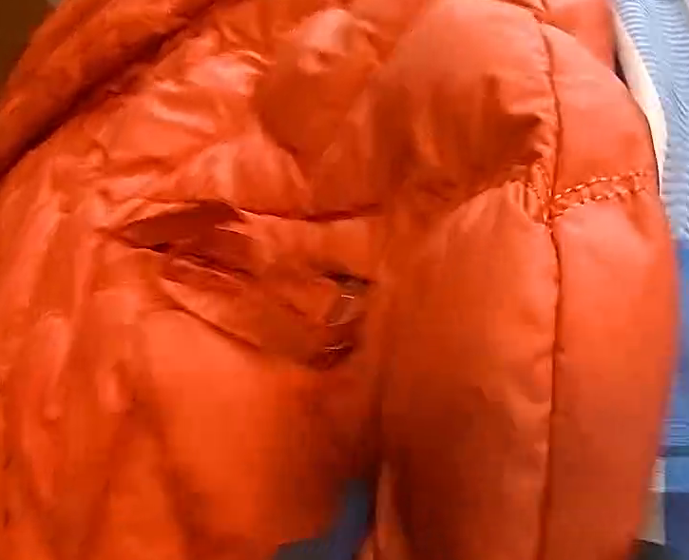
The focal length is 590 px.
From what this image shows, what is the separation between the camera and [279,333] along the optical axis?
0.477ft

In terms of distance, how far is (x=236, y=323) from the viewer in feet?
0.50

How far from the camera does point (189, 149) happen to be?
0.702 feet

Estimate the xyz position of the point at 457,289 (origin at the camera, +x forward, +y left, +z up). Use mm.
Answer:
(93, -18, -1)

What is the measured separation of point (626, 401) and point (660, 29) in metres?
0.15

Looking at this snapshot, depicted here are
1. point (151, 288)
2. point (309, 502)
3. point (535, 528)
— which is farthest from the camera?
point (151, 288)

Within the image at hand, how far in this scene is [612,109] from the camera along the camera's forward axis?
0.10m

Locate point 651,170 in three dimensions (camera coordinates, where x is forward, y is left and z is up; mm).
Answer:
(96, -54, 21)

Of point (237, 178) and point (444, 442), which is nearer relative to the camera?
point (444, 442)

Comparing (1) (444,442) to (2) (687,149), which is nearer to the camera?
(1) (444,442)

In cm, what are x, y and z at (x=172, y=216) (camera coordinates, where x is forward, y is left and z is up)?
(18.2, 5.5, 2.1)

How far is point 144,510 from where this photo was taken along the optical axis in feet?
0.45

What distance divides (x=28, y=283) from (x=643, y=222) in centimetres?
24.3

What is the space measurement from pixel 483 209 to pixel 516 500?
0.158 ft

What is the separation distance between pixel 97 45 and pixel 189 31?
0.255 feet

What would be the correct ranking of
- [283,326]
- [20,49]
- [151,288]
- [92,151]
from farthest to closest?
[20,49] → [92,151] → [151,288] → [283,326]

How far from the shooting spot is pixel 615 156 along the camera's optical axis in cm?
9.7

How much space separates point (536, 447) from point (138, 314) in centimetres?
12.3

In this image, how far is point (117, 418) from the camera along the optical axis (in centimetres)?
15.1

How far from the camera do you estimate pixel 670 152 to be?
0.14m

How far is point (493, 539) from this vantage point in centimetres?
7.5

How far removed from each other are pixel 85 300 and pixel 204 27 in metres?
0.17

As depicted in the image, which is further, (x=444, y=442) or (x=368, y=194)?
(x=368, y=194)
